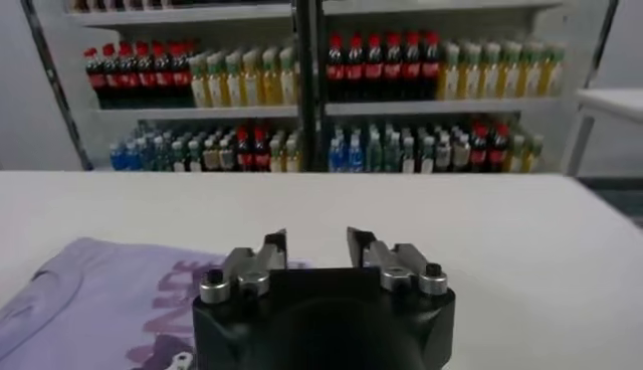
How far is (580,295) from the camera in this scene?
0.307m

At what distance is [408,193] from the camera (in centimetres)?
48.6

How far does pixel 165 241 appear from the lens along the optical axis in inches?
15.94

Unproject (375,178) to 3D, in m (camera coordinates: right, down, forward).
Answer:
(0.080, -0.016, 0.533)

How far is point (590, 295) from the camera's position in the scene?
0.306 meters

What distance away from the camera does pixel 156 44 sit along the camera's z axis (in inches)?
53.26

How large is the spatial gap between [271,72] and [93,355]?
3.907ft

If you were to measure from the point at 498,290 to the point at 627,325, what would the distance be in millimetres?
97

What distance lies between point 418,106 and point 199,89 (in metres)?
0.871

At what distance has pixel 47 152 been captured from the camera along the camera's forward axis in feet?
7.206

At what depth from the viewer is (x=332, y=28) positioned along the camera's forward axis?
4.765 feet

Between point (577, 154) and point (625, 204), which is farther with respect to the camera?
point (625, 204)

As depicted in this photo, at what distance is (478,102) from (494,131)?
0.167m

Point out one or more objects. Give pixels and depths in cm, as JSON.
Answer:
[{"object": "T-shirt", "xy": [95, 297], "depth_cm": 32.6}]

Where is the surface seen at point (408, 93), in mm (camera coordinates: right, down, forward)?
(325, -374, 1300)

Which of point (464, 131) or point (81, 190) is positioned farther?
point (464, 131)

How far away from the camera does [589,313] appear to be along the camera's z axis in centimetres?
28.8

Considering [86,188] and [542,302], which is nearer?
[542,302]
